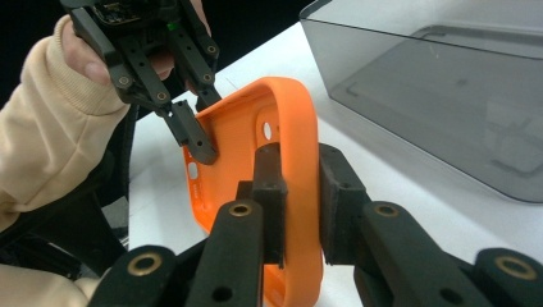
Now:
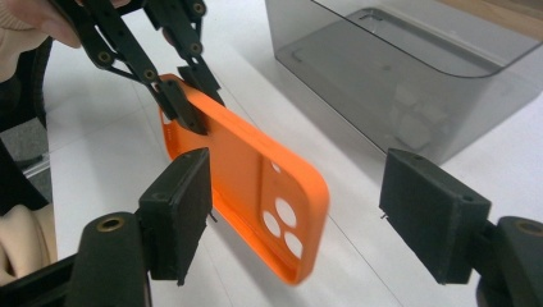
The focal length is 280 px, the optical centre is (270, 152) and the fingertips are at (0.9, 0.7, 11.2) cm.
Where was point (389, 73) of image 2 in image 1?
[467, 87]
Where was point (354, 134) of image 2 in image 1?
[436, 166]
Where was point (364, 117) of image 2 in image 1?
[445, 143]
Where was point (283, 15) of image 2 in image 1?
[329, 53]
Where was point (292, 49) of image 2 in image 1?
[346, 85]
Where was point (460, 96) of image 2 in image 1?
out of view
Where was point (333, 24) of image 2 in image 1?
[389, 51]
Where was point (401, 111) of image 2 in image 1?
[500, 135]
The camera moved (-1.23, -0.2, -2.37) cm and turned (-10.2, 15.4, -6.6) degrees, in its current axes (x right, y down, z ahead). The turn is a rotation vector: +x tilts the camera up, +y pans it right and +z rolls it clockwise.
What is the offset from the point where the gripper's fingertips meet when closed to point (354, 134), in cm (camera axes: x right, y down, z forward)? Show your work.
In image 1: (436, 166)
Lens distortion: small
With the camera's turn undone = (436, 166) rotated by (10.2, -15.4, 6.6) degrees = (347, 130)
Shift in x = 347 − 354 = -7 px, too small to triangulate
Depth by eye ≈ 25.5 cm
Right of the camera = (x − centre x) × depth / focal length = (354 − 270) × 25.5 / 280 = 7.7 cm
Down from the camera = (y − centre y) × depth / focal length = (134 − 152) × 25.5 / 280 = -1.6 cm
From the fingertips = (right, down, depth) − fingertips = (7.7, -1.6, 25.5) − (0.9, 0.7, 11.2) = (6.8, -2.3, 14.3) cm
Between the fingers? no
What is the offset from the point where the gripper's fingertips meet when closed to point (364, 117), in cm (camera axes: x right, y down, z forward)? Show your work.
In image 1: (445, 143)
Lens distortion: small
With the camera's turn undone = (445, 143) rotated by (10.2, -15.4, 6.6) degrees = (358, 110)
Shift in y = 110 − 117 = -7 px, too small to triangulate
Depth by eye ≈ 24.2 cm
Right of the camera = (x − centre x) × depth / focal length = (364 − 270) × 24.2 / 280 = 8.1 cm
Down from the camera = (y − centre y) × depth / focal length = (117 − 152) × 24.2 / 280 = -3.0 cm
From the fingertips = (right, down, depth) − fingertips = (8.1, -3.0, 24.2) − (0.9, 0.7, 11.2) = (7.2, -3.7, 13.0) cm
Between the fingers? no
